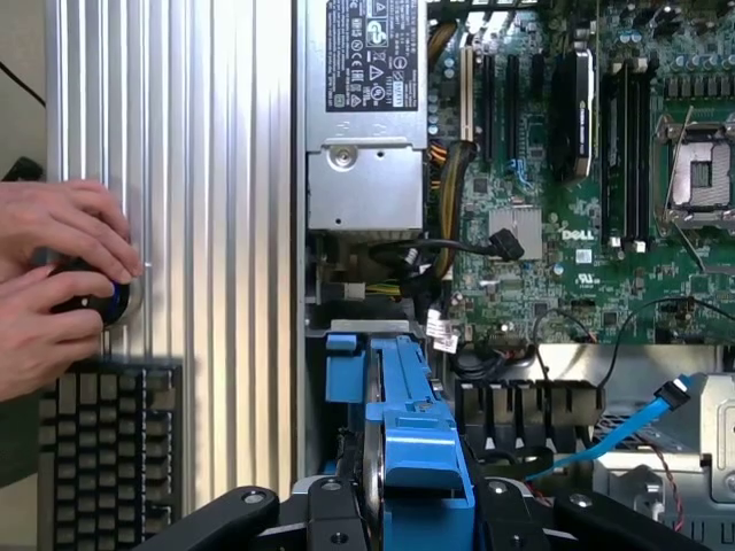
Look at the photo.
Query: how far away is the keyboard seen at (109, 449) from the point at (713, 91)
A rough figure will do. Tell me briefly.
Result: Best guess: 599 millimetres.
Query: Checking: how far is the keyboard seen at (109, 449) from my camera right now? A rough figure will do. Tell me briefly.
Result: About 396 millimetres.
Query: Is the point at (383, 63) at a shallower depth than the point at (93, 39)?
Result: yes
